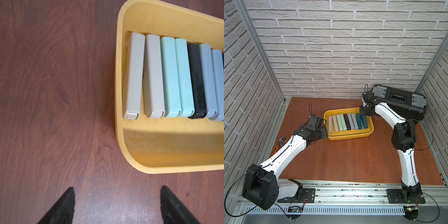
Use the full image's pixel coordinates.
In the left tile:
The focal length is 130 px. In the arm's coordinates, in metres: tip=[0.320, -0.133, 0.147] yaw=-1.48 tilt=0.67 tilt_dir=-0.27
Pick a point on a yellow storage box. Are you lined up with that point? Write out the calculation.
Yellow storage box: pixel (196, 167)
Where the gripper would land if it went straight down: (99, 158)
Error right in the picture: about 0.135 m
Error up in the picture: about -0.007 m
Picture right, in the arm's axes = (cos(yaw), sin(yaw)) = (cos(-1.48), sin(-1.48)) = (0.091, -0.996)
Picture up, in the arm's axes = (-sin(yaw), cos(yaw)) = (0.996, 0.091)
Move = error right * picture right + error up * picture up = 0.135 * (0.091, -0.996) + (-0.007) * (0.996, 0.091) = (0.005, -0.135) m
Goal = tip + move = (0.320, -0.133) + (0.005, -0.135) = (0.325, -0.268) m
Length of the move = sqrt(0.005^2 + (-0.135)^2) = 0.135 m
Lined up (within 0.02 m)? 0.135 >= 0.02, so no
